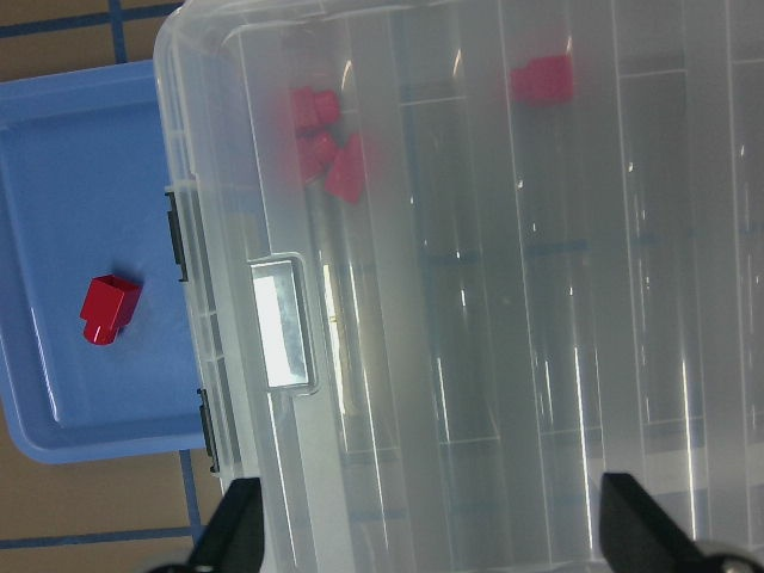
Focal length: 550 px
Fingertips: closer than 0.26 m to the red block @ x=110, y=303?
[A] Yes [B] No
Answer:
B
